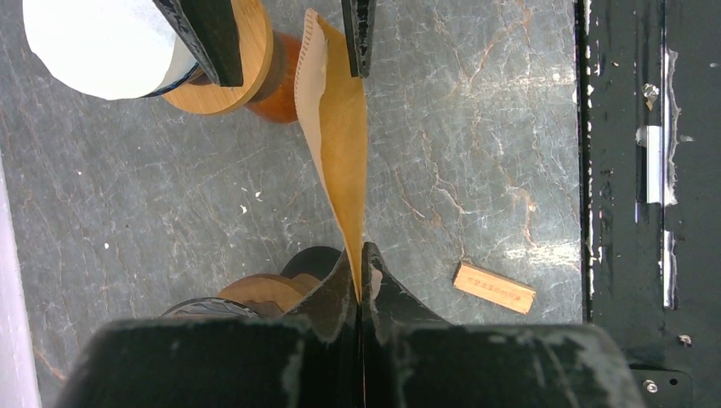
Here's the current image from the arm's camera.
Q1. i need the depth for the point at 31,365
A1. about 51.5 cm

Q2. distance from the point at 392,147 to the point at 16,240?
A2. about 52.8 cm

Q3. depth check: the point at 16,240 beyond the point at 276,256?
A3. yes

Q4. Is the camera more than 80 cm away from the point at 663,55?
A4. no

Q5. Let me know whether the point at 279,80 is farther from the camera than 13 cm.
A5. yes

